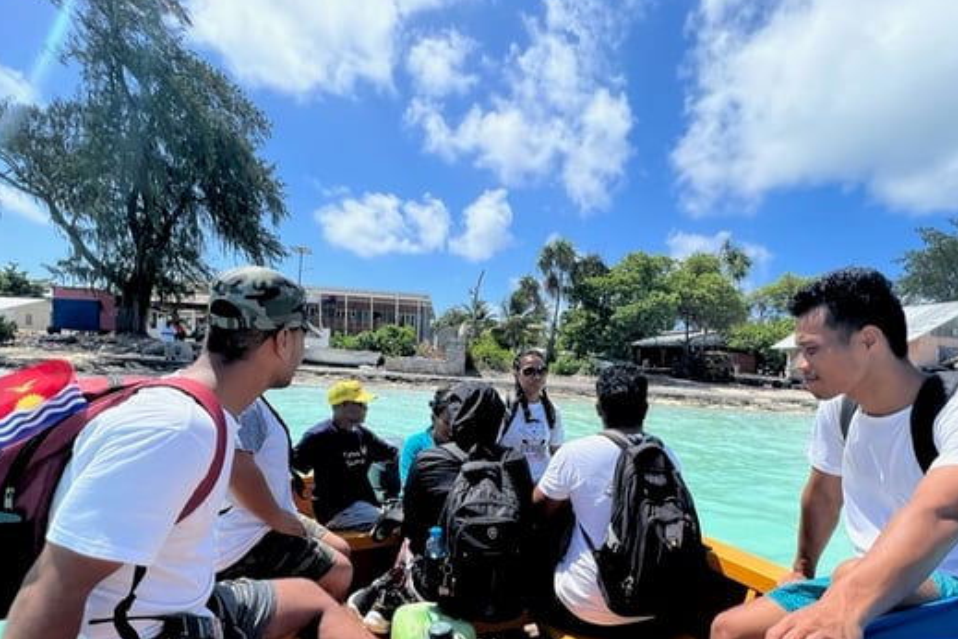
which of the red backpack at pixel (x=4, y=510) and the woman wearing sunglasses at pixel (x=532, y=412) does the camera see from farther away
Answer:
the woman wearing sunglasses
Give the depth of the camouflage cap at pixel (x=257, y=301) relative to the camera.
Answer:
1.30 meters
